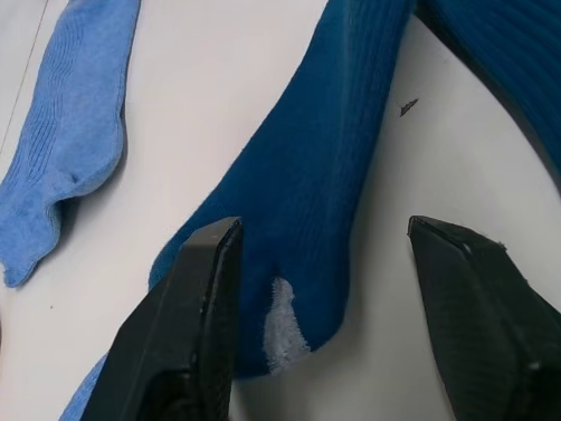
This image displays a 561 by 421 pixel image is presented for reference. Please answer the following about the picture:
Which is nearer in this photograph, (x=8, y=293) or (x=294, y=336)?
(x=294, y=336)

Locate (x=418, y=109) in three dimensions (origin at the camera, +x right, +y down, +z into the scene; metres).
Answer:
(0.040, -0.029, 0.126)

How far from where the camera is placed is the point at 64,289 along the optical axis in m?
0.17

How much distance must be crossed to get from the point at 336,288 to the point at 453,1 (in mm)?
98

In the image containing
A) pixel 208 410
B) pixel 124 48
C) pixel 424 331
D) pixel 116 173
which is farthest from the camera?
pixel 124 48

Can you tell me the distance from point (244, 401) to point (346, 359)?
0.03 m

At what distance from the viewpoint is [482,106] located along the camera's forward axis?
0.382ft

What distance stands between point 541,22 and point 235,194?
9.6cm

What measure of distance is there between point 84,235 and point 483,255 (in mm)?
159

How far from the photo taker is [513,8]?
0.398ft

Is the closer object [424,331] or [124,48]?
[424,331]

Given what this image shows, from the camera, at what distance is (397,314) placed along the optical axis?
0.10 m

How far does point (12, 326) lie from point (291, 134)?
0.461 ft

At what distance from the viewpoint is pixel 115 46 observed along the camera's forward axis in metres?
0.25

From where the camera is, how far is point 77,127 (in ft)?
0.72

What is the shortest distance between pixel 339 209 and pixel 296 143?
35 millimetres

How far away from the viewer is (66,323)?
16.6 centimetres

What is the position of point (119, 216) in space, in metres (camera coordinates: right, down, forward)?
(-0.065, 0.002, 0.178)

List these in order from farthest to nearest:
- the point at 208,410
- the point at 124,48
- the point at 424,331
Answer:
1. the point at 124,48
2. the point at 424,331
3. the point at 208,410

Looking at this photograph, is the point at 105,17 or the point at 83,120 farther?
the point at 105,17

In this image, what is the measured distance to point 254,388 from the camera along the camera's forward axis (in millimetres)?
111

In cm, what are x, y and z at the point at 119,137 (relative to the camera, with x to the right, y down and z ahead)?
(-7.2, -3.2, 19.6)

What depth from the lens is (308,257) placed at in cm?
10.6
